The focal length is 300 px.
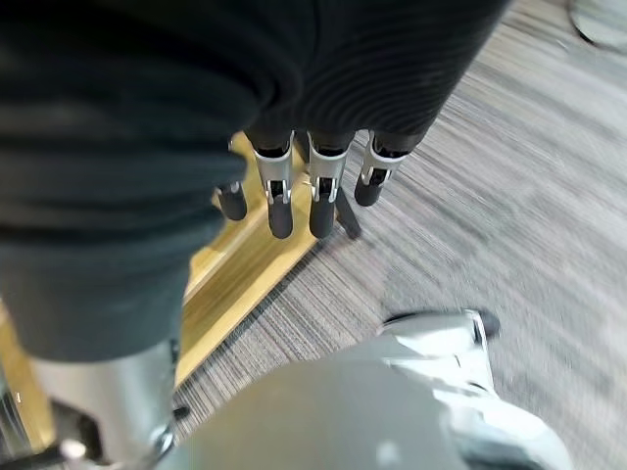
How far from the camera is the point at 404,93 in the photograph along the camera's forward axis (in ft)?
0.210

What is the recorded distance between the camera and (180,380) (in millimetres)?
549

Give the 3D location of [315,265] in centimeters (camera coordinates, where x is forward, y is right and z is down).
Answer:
(61.8, 2.3, 4.2)

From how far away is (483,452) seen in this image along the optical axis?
100mm

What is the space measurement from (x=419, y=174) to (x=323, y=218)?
489mm

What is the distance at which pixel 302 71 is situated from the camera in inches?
1.95

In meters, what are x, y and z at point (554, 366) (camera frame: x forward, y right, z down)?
(0.449, 0.382, 0.185)

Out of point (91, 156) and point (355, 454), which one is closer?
point (91, 156)

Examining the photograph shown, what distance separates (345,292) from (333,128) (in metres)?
0.534

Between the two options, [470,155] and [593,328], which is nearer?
[593,328]

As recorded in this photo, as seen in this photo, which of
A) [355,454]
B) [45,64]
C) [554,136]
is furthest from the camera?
[554,136]

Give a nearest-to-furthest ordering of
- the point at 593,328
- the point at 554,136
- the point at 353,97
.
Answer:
the point at 353,97 → the point at 593,328 → the point at 554,136

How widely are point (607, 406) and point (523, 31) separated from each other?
696mm

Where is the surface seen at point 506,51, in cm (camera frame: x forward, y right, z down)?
(60.0, 41.0, -39.5)

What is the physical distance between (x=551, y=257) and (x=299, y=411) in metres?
0.556

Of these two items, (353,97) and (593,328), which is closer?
(353,97)

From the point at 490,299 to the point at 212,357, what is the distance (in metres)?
0.555

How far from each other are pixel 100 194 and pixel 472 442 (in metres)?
0.127

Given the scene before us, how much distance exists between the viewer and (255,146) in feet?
0.322

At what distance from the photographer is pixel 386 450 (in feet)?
0.366

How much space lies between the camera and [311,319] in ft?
1.951

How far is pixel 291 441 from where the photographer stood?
0.099 meters

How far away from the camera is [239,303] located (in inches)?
21.34
